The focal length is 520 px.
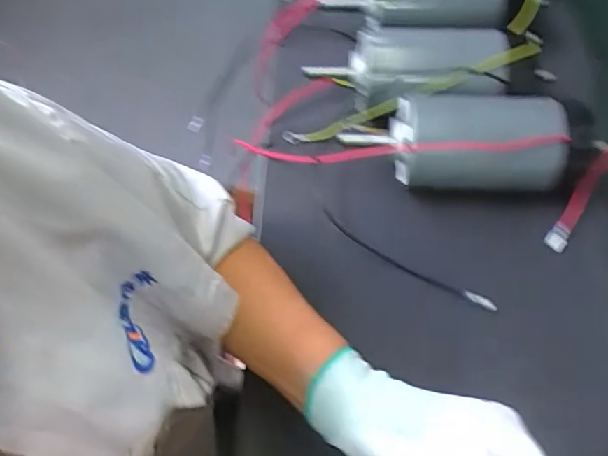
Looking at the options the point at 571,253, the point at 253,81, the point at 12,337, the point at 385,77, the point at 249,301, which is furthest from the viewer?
the point at 253,81

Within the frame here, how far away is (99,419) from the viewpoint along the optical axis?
0.222m

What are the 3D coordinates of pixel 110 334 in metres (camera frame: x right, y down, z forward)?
(-0.084, 0.046, 0.229)

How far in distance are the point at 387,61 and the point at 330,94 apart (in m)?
0.087

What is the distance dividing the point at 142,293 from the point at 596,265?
0.367 metres

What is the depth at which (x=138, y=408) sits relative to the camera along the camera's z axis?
238 mm

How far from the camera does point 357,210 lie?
1.588 ft

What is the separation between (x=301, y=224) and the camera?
1.524ft

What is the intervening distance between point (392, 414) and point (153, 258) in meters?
0.157

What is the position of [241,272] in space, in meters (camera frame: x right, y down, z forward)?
(-0.044, 0.031, 0.366)

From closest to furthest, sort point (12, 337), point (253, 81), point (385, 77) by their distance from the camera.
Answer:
point (12, 337) → point (385, 77) → point (253, 81)

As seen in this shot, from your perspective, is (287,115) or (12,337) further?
(287,115)

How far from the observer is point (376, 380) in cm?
31.0

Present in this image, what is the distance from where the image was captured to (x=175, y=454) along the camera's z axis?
9.86 inches

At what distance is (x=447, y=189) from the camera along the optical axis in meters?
0.466

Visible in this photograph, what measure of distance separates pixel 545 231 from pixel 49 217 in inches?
15.61

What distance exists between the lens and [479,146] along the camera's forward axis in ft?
1.370

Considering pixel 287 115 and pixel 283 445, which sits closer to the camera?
pixel 283 445

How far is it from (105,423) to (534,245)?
1.217 ft

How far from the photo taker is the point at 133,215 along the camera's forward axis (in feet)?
0.818

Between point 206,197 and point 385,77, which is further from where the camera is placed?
point 385,77

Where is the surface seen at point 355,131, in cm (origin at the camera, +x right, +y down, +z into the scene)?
(5.0, -9.2, 49.2)

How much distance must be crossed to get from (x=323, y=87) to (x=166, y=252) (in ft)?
1.130
